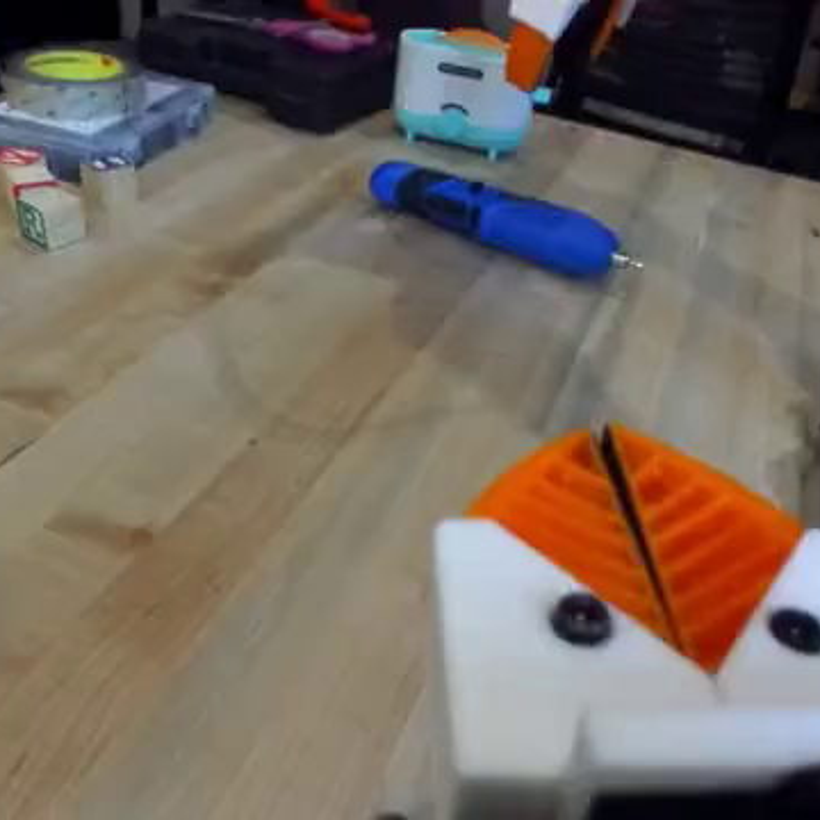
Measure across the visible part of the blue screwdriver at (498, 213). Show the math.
True span ≈ 4.2 cm
Edges: (488, 246), (506, 192)
Apparent span = √((506 - 488)² + (246 - 192)²) = 57 px
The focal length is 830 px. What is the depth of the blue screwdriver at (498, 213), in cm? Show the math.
Distance from the camera = focal length · true span / apparent span = 830 · 4.2 / 57 = 61.2 cm
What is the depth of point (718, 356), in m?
0.558
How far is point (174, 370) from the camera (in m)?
0.473
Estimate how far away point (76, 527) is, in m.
0.371
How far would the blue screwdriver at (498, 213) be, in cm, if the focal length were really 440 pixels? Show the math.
Distance from the camera = focal length · true span / apparent span = 440 · 4.2 / 57 = 32.4 cm
